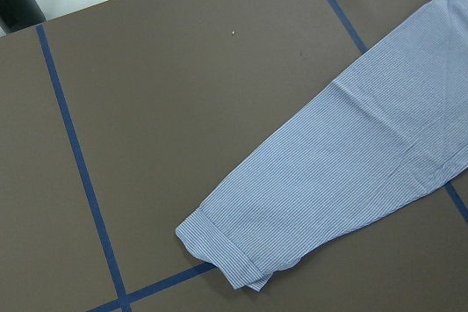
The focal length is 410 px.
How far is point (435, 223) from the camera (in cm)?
47.1
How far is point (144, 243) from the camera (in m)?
0.47
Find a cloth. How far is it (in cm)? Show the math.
Pixel: (395, 126)
Opposite edges: (322, 90), (412, 199)
Apparent span = sqrt((412 - 322)**2 + (199 - 90)**2) = 141 px
Actual span ~ 17.3 cm
Distance = focal length * actual span / apparent span = 410 * 17.3 / 141 = 50.3 cm
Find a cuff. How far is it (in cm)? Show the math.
Pixel: (205, 241)
Opposite edges: (184, 221), (258, 289)
Apparent span = sqrt((258 - 184)**2 + (289 - 221)**2) = 100 px
Actual span ~ 11.1 cm
Distance = focal length * actual span / apparent span = 410 * 11.1 / 100 = 45.5 cm
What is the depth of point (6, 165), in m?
0.51
